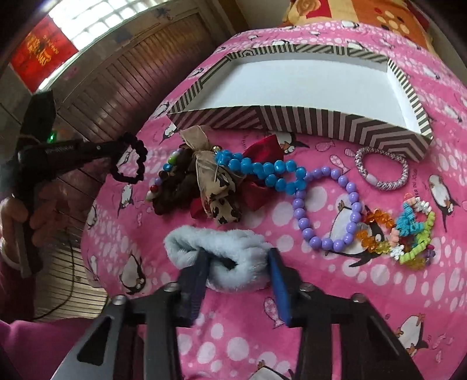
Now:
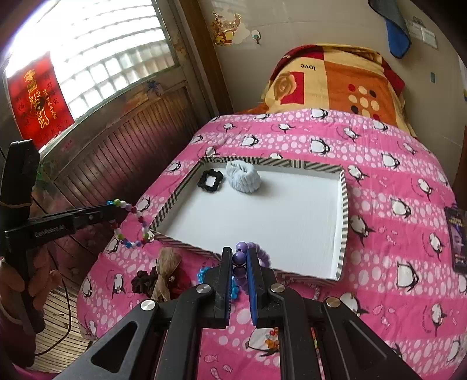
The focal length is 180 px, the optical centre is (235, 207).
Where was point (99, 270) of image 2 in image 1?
[105, 191]
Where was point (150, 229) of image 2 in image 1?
[169, 115]
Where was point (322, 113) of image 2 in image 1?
[353, 24]
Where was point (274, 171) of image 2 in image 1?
[314, 59]
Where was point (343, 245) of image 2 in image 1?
[418, 111]
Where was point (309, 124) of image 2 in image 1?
[341, 32]
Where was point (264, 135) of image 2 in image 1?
[295, 38]
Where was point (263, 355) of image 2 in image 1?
[355, 264]
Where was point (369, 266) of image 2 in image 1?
[444, 152]
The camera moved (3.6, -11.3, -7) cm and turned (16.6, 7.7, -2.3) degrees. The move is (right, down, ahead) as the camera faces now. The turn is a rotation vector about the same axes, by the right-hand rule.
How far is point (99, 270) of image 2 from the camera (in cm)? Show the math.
In image 1: (105, 191)
Lens distortion: too large to triangulate
Depth ≈ 31.4 cm
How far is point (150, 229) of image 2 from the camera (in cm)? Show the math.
In image 1: (169, 115)
Lens distortion: too large to triangulate
Depth ≈ 31.8 cm
